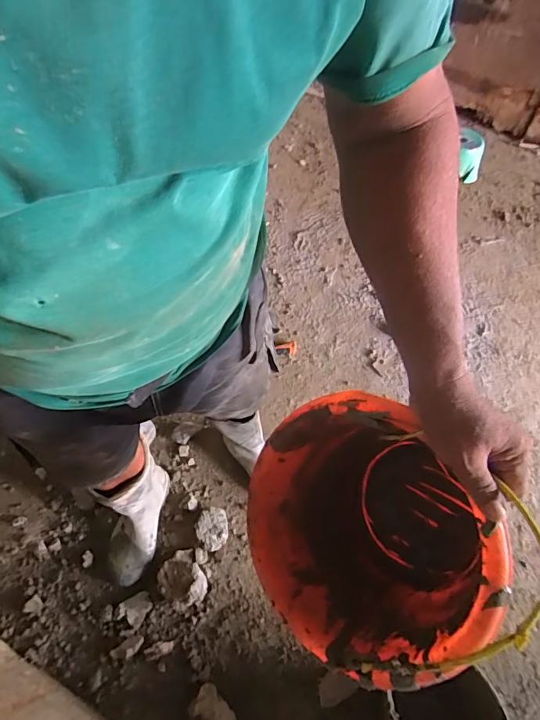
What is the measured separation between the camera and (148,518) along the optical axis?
41.32 inches

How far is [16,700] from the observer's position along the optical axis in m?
0.739

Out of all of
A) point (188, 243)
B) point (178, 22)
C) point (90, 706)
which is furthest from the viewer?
point (90, 706)

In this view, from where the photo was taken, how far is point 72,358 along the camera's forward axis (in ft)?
0.965

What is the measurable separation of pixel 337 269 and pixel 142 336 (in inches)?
56.89

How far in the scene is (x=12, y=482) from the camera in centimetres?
114.7

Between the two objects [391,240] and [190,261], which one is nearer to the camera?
[190,261]

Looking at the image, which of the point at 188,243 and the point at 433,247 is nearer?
the point at 188,243

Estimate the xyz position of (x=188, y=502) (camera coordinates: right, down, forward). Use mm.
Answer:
(-214, 373, 1144)

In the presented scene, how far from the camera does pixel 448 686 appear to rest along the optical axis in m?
0.855

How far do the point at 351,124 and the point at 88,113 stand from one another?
10.69 inches

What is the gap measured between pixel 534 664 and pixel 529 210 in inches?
68.35

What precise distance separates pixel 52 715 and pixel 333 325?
1205 mm

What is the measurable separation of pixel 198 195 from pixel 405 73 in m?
0.151

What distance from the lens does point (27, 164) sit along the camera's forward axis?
181 mm

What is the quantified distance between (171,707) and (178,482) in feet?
1.569

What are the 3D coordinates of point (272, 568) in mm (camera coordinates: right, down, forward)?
(3, 248, 520)

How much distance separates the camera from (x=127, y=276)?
25.7cm

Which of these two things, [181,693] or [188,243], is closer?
[188,243]

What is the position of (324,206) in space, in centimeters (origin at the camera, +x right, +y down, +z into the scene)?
(22.9, -64.8, 184.5)

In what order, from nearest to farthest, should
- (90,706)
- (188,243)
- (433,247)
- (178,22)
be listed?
1. (178,22)
2. (188,243)
3. (433,247)
4. (90,706)

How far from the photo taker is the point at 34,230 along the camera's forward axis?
22.4cm

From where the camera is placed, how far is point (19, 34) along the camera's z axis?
0.495ft
